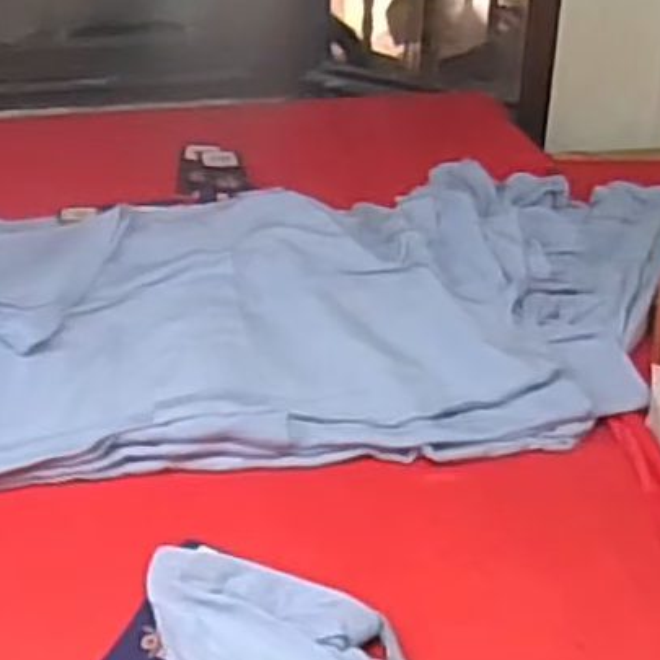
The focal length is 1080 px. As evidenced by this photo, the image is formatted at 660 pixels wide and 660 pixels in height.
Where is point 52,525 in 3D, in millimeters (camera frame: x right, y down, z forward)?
(-187, 131, 741)

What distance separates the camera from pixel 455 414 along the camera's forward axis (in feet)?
2.612

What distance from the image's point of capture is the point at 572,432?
79.5cm

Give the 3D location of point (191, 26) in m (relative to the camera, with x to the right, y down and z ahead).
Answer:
(-0.217, -0.474, 1.642)

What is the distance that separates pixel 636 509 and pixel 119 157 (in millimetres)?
705

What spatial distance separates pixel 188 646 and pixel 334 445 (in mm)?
181

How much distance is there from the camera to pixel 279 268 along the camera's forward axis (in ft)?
3.032

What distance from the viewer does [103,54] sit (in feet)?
5.406

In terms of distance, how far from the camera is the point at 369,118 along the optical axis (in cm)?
123.9

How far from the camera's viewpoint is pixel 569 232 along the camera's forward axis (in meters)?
0.952

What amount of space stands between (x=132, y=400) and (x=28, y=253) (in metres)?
0.154

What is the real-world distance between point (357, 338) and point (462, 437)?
12.5 centimetres

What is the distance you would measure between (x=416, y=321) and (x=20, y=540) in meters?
0.338

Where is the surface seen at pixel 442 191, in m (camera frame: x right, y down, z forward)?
(0.104, -0.129, 0.995)

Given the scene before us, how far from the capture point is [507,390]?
2.658ft

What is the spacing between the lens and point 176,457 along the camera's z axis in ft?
2.489

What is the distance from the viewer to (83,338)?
0.864 metres

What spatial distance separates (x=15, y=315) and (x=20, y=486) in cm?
15.0
